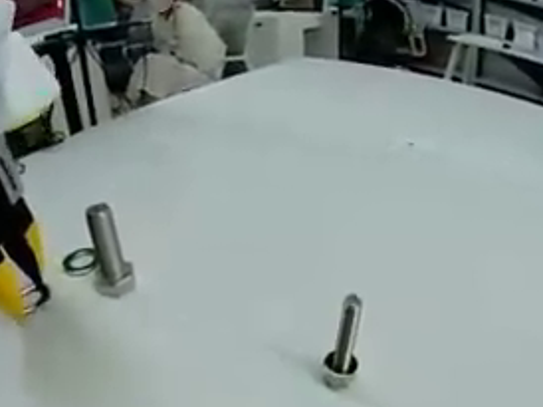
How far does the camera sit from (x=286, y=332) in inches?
10.22

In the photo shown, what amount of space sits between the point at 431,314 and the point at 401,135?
37.7cm

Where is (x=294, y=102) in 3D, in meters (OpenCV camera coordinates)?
(0.045, -0.185, 0.753)

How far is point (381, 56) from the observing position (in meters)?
4.558

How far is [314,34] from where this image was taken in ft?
13.307

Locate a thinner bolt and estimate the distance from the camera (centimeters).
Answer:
(347, 338), 20.8 centimeters

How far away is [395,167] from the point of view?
0.491 m

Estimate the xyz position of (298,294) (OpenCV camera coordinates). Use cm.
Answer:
(2.0, 6.4, 29.3)

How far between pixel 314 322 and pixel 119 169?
343mm

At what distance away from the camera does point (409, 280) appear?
12.04 inches

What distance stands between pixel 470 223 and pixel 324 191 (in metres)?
0.155

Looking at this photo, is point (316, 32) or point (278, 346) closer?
point (278, 346)

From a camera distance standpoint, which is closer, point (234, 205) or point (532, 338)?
point (532, 338)

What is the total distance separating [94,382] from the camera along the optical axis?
21.8 cm

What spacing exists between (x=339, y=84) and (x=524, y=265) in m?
0.649

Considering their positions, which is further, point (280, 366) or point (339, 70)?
point (339, 70)

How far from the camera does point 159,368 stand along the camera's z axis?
0.231m

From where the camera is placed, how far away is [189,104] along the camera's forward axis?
76.9cm
